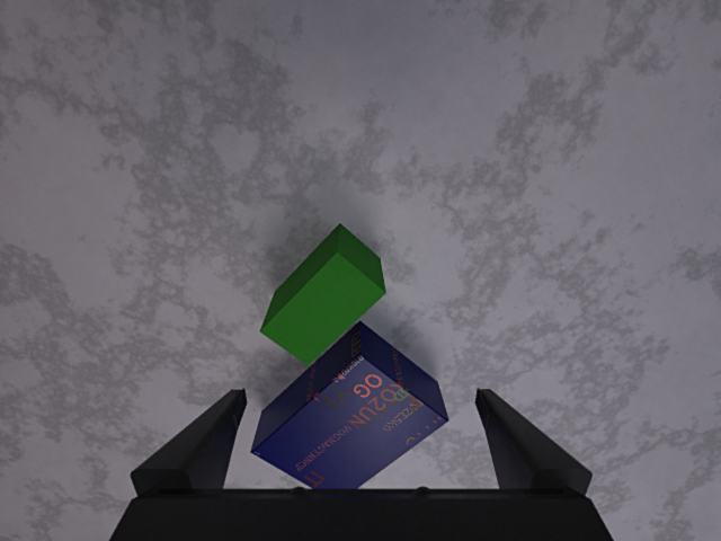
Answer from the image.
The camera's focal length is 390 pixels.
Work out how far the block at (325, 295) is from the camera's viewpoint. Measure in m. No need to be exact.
0.18 m
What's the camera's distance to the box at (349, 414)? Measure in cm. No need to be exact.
22 cm
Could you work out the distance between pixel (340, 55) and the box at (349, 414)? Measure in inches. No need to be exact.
7 in
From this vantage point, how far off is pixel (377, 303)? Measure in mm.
232 mm
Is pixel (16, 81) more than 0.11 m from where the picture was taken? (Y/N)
Y
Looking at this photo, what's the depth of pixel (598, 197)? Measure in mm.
207 mm
